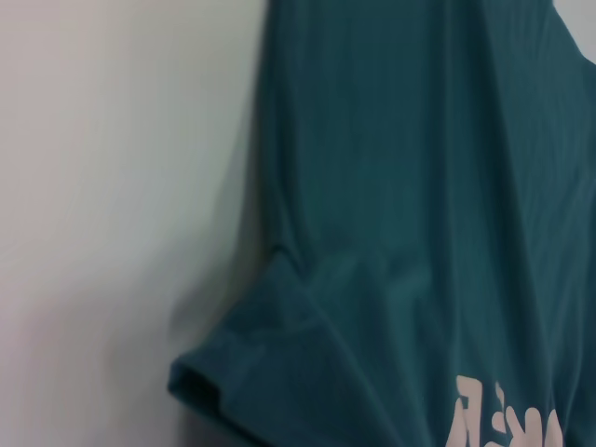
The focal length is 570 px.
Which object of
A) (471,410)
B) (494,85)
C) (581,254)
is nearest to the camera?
(471,410)

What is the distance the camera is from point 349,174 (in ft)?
1.053

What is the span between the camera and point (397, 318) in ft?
1.063

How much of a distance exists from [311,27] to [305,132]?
6.3 centimetres

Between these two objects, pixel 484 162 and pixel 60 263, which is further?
pixel 484 162

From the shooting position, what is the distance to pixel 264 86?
283 millimetres

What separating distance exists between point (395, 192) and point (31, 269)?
0.224 meters

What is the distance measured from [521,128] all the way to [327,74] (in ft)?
0.871

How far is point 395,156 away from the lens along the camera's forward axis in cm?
35.8

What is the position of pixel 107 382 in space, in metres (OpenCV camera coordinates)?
(-0.066, 0.056, 0.205)

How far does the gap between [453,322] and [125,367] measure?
0.225 m

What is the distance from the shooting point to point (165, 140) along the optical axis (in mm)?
237

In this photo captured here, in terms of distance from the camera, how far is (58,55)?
0.687 ft

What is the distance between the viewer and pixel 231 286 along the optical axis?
25.0cm

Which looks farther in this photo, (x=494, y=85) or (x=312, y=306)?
(x=494, y=85)

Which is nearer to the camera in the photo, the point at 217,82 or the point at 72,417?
the point at 72,417

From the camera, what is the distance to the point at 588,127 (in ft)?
2.142

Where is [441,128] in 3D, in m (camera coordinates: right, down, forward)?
(0.106, -0.070, 0.404)

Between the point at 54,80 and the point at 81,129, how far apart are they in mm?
19

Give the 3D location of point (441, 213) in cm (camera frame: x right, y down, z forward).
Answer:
(10.2, -0.9, 38.5)

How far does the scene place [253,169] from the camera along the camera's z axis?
27.0cm

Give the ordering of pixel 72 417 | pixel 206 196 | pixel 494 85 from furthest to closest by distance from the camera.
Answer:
pixel 494 85
pixel 206 196
pixel 72 417

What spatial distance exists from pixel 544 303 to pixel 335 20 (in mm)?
303
